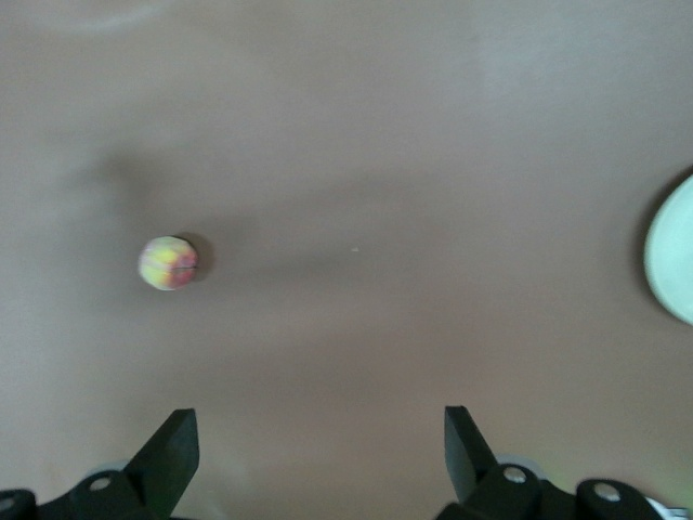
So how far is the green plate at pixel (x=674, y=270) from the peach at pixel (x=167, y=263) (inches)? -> 26.0 inches
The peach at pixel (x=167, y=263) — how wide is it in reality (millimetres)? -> 82 millimetres
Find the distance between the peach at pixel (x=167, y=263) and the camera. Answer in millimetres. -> 594 millimetres
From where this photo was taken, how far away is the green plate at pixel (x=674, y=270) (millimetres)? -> 504 millimetres
